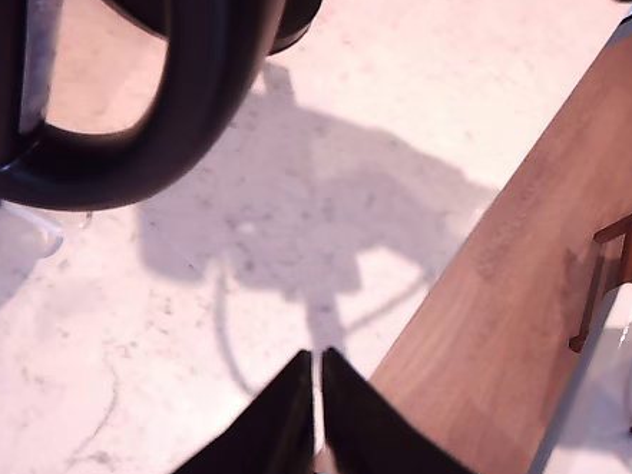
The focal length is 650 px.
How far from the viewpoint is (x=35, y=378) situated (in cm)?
24.6

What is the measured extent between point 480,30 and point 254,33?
392 mm

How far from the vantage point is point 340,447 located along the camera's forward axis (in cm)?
10.2

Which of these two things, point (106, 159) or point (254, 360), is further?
point (254, 360)

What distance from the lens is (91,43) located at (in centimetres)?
33.2

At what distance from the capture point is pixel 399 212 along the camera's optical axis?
0.37 m

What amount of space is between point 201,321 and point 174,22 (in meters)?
0.17

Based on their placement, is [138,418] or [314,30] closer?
[138,418]

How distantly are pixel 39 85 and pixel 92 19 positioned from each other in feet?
0.53

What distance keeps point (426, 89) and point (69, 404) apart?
300mm

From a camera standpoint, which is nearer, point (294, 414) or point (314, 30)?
point (294, 414)

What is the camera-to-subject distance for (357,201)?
1.185ft

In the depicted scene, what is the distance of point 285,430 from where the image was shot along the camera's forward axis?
9.6cm

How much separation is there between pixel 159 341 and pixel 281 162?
124mm

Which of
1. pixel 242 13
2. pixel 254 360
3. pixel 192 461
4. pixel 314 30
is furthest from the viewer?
pixel 314 30

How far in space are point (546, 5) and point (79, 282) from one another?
0.47 meters

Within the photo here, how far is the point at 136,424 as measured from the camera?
9.99 inches

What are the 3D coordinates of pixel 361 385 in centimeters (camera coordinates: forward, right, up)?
(11.2, 0.8, -2.6)

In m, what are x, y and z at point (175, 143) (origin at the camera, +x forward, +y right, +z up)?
(0.177, -0.039, 0.026)

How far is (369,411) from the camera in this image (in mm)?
102

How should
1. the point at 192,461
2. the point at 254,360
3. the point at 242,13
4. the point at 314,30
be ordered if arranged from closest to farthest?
the point at 192,461
the point at 242,13
the point at 254,360
the point at 314,30

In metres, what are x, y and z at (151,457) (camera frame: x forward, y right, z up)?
(0.251, -0.064, -0.086)

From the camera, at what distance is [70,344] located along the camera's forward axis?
25.7cm
